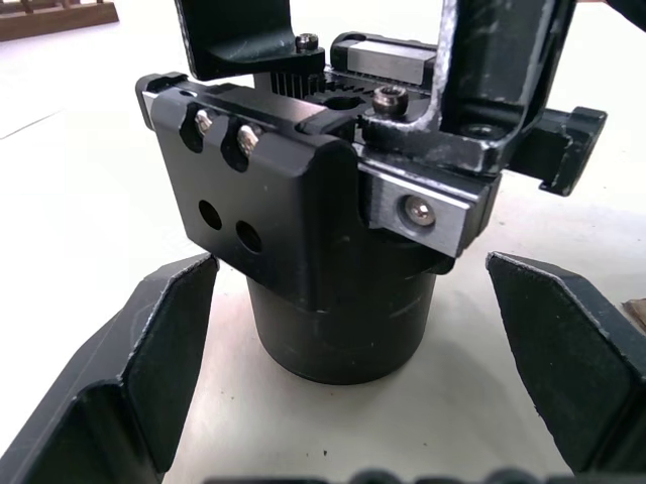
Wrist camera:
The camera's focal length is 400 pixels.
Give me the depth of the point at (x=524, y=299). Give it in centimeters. 8.4 cm
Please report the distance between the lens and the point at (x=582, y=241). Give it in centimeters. 13.1 cm
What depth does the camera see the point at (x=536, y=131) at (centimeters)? 6.5 cm
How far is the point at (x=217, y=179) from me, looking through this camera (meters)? 0.066 m
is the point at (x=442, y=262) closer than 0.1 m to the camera yes
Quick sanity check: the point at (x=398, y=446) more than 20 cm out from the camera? no
